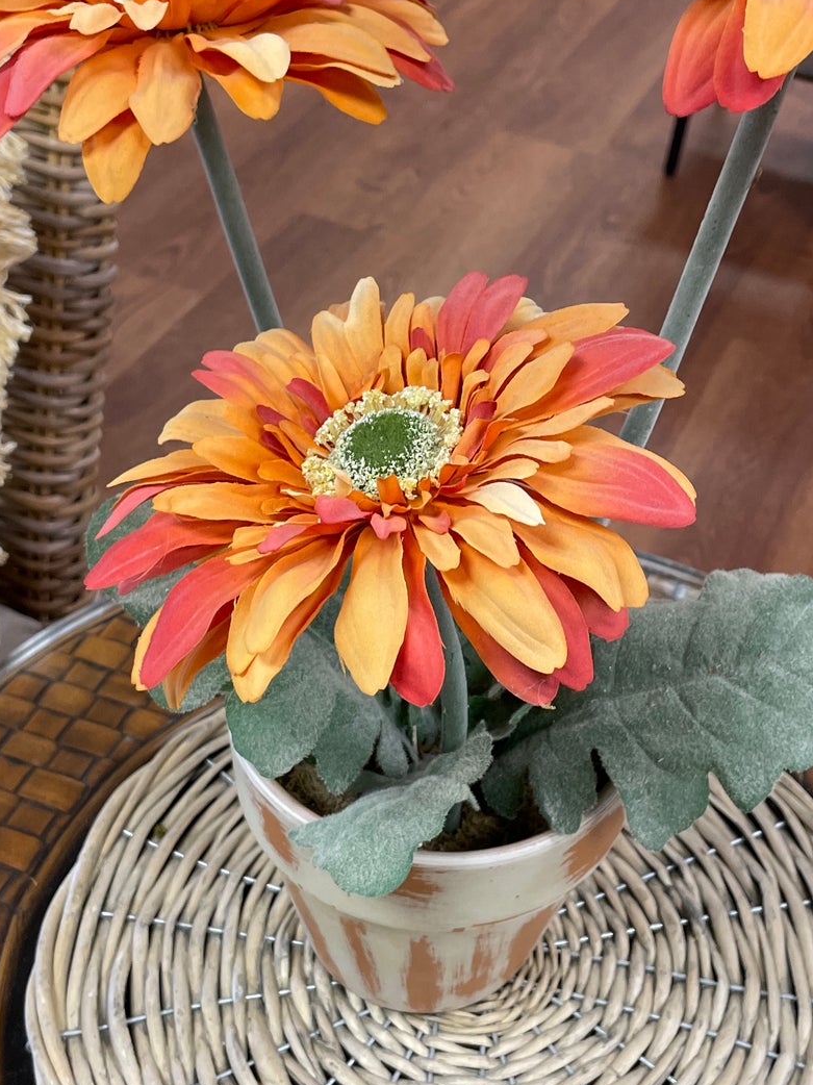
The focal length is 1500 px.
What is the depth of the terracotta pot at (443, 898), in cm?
58.7
